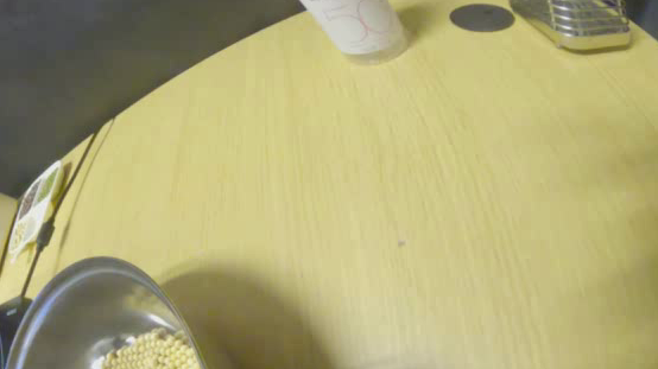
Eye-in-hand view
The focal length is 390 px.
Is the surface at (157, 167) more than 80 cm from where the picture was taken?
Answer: nope
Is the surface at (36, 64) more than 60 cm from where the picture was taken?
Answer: nope
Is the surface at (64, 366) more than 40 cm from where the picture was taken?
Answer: nope
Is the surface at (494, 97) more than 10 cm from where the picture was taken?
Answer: yep
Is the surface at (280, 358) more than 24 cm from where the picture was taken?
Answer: nope
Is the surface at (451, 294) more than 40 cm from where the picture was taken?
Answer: nope
